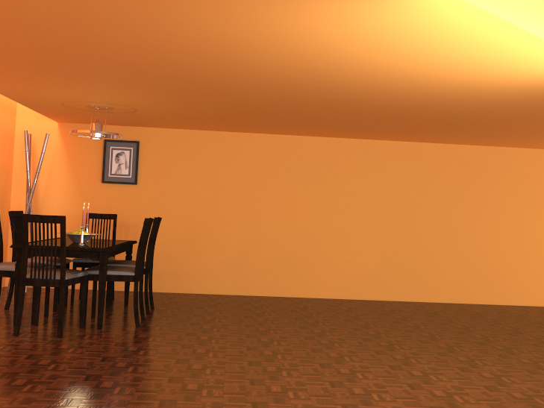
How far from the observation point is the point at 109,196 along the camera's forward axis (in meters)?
6.92

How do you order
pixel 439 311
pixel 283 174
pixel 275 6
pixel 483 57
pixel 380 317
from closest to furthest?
pixel 275 6 < pixel 483 57 < pixel 380 317 < pixel 439 311 < pixel 283 174

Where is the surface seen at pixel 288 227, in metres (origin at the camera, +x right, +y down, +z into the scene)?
(0.17, 0.24, 7.02)

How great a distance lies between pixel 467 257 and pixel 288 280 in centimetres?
195

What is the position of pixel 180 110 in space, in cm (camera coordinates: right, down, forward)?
(-78, -80, 559)

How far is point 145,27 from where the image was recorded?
306cm

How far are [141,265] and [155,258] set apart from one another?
1.86 metres

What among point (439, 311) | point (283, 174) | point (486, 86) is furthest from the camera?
point (283, 174)

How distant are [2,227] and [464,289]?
4832mm

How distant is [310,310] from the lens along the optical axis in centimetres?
611

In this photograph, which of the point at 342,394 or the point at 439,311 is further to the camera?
the point at 439,311

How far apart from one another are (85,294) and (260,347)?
4.48 ft

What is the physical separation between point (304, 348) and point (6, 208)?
384cm

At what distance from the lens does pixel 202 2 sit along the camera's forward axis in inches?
104

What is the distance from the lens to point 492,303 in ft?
23.4

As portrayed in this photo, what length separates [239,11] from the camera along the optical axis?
2728mm

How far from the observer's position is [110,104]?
549 cm

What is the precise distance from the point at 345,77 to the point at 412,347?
1.93m

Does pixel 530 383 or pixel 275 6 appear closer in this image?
pixel 275 6

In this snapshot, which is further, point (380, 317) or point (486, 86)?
point (380, 317)

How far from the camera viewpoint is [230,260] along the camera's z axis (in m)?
6.98

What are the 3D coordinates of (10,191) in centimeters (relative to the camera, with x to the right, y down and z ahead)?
(-268, -13, 685)

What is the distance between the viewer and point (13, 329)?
4617mm
